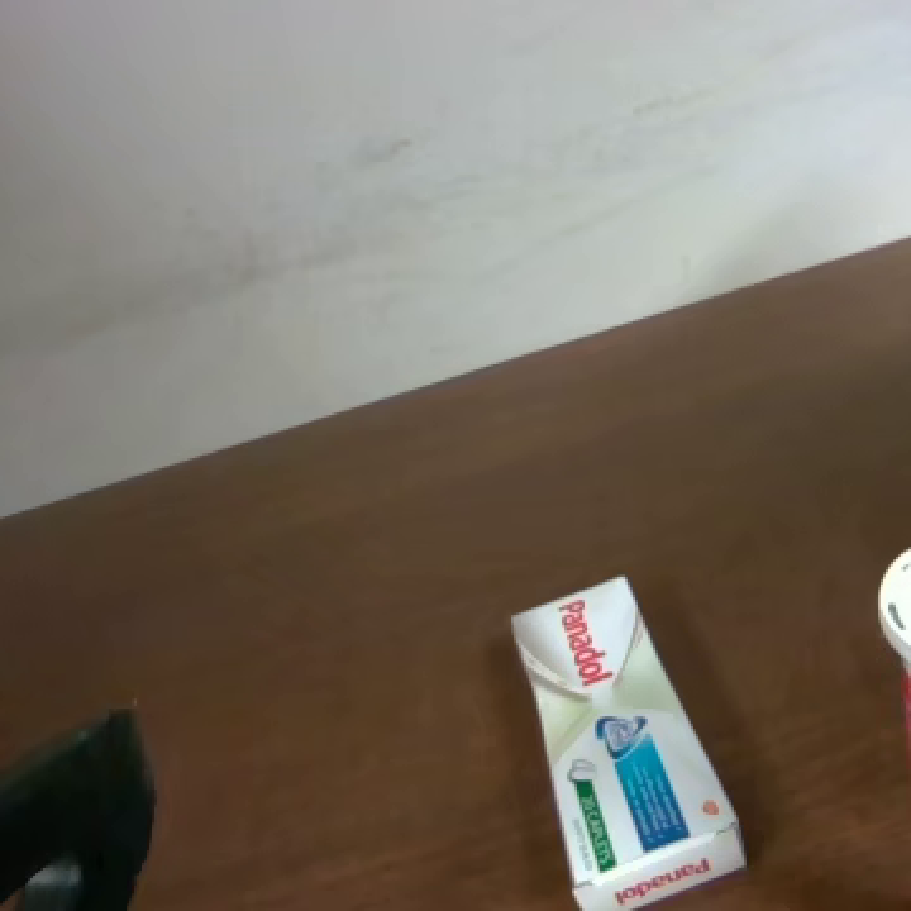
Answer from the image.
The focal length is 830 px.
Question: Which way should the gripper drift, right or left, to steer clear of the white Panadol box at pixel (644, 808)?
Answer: left

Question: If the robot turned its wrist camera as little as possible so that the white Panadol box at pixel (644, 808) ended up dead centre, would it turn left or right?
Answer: right

